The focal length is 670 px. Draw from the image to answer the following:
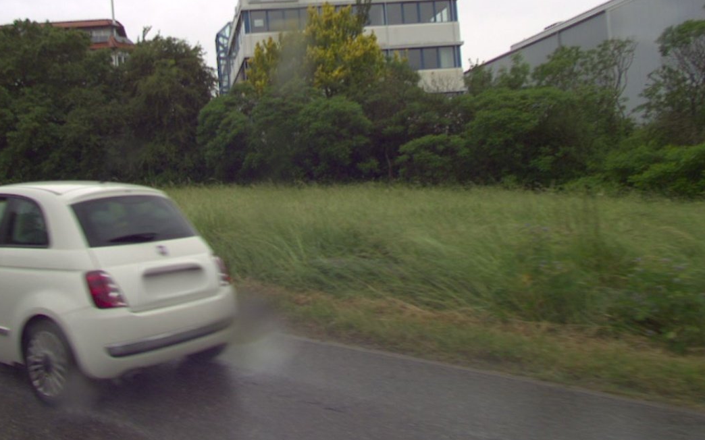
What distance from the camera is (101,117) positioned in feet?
111

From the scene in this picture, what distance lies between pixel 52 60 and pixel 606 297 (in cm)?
3582

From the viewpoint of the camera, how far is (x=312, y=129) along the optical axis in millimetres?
32396

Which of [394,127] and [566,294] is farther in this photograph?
[394,127]

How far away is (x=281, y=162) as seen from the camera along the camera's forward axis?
30.0 meters

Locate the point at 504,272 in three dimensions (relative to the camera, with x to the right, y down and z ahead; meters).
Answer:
(1.44, 0.49, 7.03)

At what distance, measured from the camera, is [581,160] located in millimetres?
30432

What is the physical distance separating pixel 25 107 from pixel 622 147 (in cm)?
2838

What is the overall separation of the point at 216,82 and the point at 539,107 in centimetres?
1764

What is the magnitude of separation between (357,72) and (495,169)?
9147 millimetres

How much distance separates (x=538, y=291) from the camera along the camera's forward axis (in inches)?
248

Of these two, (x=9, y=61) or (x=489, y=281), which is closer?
(x=489, y=281)

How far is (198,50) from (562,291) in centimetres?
3822

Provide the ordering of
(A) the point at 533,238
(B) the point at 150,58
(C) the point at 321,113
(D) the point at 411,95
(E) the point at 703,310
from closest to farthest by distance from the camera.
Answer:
(E) the point at 703,310
(A) the point at 533,238
(C) the point at 321,113
(D) the point at 411,95
(B) the point at 150,58

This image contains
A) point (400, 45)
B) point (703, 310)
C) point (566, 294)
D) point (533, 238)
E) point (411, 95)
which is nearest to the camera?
point (703, 310)

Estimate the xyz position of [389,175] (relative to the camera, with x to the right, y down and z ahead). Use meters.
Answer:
(1.69, -2.09, 32.90)

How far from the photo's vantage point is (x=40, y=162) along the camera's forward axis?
34.5m

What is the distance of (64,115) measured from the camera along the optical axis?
35.4 meters

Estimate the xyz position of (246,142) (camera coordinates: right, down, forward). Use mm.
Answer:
(-4881, -3461, 30796)

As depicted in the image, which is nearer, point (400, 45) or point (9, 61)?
point (9, 61)

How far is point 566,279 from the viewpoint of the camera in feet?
19.7

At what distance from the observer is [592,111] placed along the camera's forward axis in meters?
34.1

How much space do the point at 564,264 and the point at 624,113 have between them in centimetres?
3010
